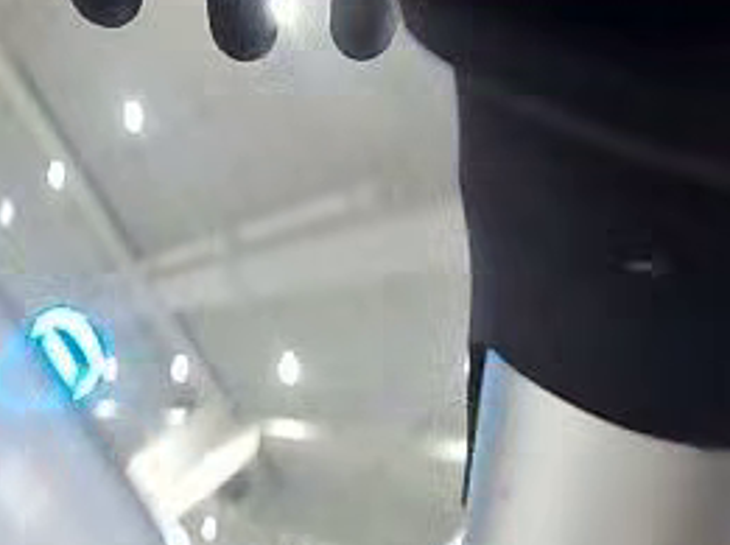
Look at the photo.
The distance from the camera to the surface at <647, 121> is 63 mm.
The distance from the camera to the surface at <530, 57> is 67 mm.
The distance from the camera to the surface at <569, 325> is 87 mm.
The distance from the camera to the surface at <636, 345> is 84 mm.
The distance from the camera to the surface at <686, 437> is 90 mm.
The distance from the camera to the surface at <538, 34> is 65 mm.
